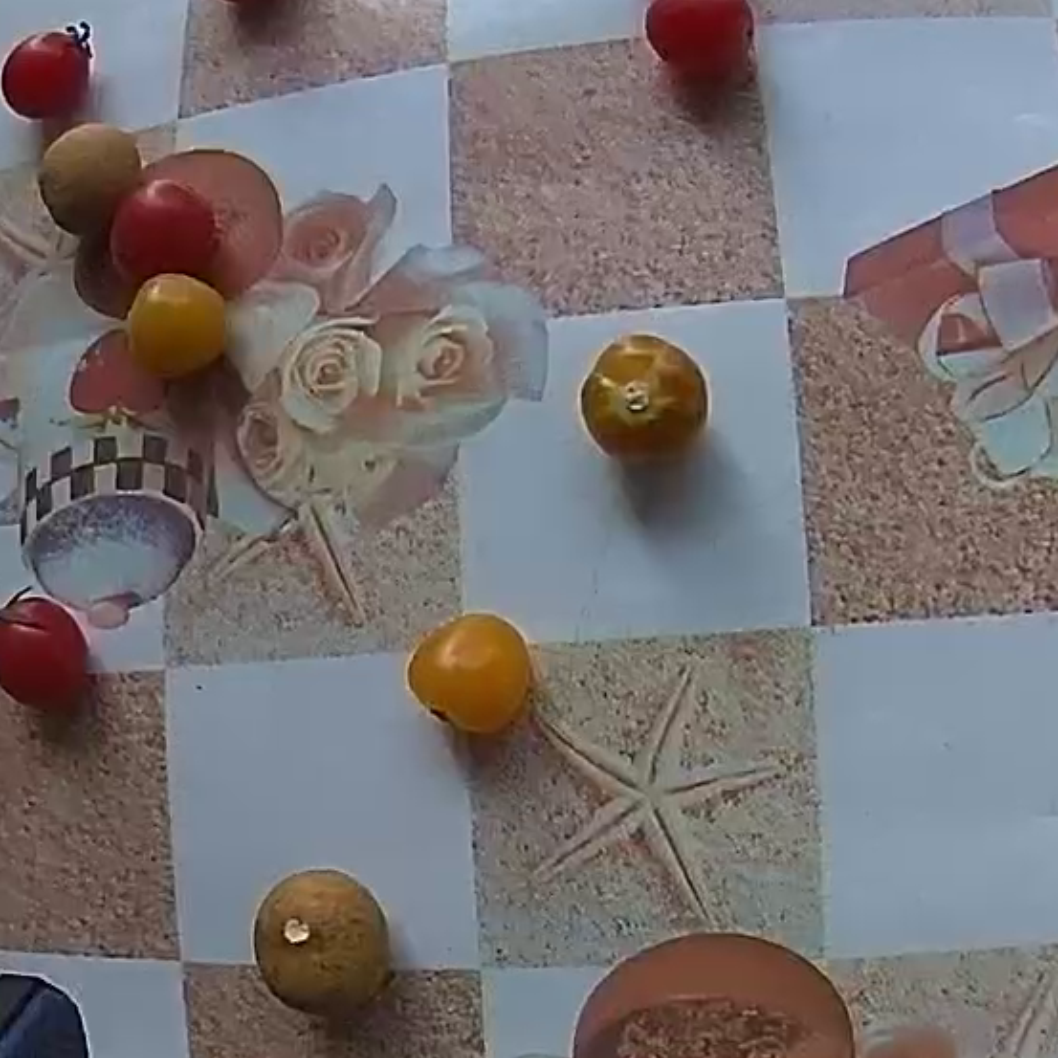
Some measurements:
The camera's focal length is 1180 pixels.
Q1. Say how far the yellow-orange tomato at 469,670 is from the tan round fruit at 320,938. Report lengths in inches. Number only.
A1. 2.2

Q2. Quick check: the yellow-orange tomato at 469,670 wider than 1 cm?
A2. Yes.

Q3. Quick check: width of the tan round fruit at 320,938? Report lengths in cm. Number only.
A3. 2.4

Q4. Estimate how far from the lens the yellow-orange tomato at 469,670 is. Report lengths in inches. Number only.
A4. 8.2

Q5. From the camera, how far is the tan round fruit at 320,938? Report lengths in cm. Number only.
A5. 20.3

